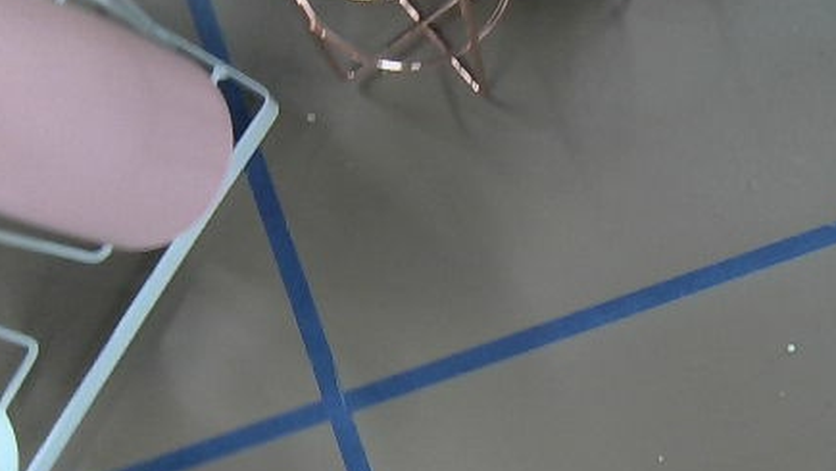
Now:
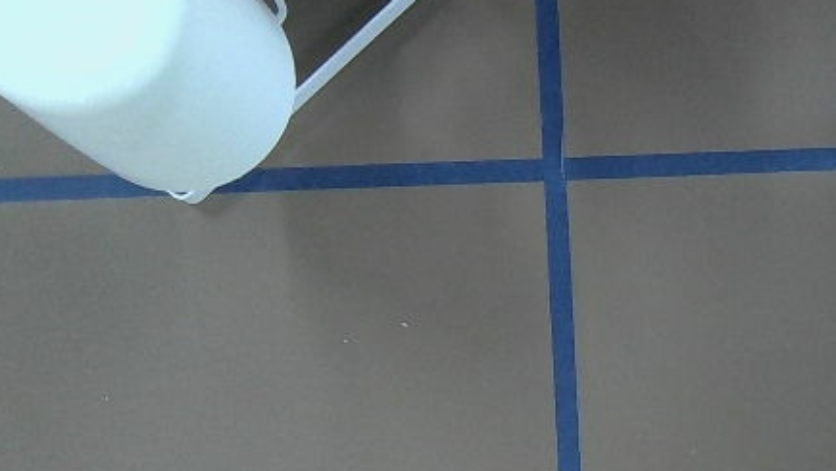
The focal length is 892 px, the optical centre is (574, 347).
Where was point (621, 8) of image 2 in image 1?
[358, 238]
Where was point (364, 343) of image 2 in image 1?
out of view
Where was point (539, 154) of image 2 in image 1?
[317, 397]
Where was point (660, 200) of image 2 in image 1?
[447, 405]
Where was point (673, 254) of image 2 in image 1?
[475, 452]
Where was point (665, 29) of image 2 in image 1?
[405, 244]
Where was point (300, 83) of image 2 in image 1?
[73, 400]
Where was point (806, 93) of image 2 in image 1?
[557, 261]
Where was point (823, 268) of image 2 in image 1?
[625, 420]
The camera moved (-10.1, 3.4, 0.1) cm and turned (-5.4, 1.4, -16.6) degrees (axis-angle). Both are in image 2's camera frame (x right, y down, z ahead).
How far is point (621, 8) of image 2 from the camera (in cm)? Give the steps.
Match in image 1: (358, 238)
Lens distortion: small
With the camera's turn undone = (358, 238) rotated by (5.4, -1.4, 16.6) degrees = (384, 89)
Parallax in x = 384 - 621 = -237 px
Pixels from centre = 384 - 574 = -190 px
Depth = (focal length * move right - pixels from centre * move ahead) / parallax = (892 * (-10.1) - (-190) * 0.1) / (-237) = (-9009.2 - (-19)) / (-237) = -8990.2 / (-237) = 37.9 cm
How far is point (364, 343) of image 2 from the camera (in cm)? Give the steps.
Match in image 1: out of view, so can't triangulate
Depth by eye: about 37.9 cm
